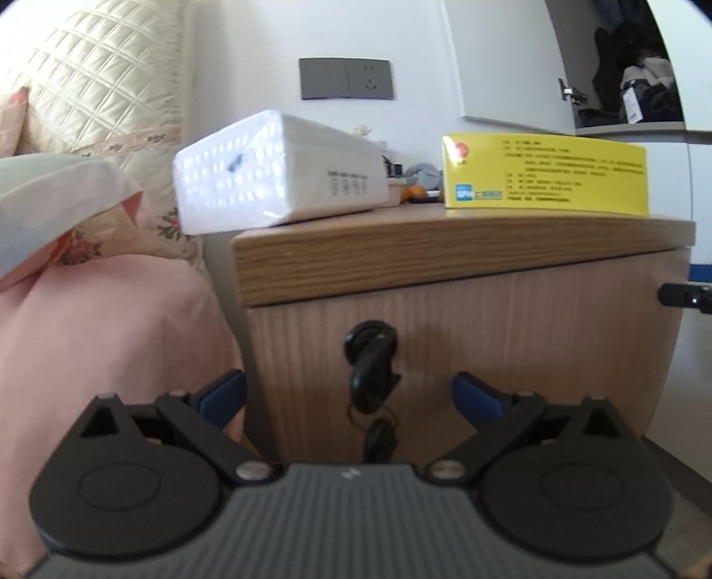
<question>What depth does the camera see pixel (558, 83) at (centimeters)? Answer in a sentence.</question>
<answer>Looking through the camera, pixel (558, 83) is about 56.5 cm away.</answer>
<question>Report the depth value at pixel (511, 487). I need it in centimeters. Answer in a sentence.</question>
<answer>From the viewpoint of this photo, pixel (511, 487) is 5.0 cm away.</answer>
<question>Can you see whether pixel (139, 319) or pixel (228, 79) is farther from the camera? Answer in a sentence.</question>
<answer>Of pixel (139, 319) and pixel (228, 79), the one with the larger depth is pixel (228, 79).</answer>
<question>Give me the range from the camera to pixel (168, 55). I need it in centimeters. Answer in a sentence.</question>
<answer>Pixel (168, 55) has a depth from the camera of 32.0 cm.</answer>
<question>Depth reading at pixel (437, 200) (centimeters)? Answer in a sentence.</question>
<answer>From the lens, pixel (437, 200) is about 43.8 cm away.</answer>
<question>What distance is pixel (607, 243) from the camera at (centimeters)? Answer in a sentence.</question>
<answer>The z-distance from the camera to pixel (607, 243) is 14.9 cm.</answer>
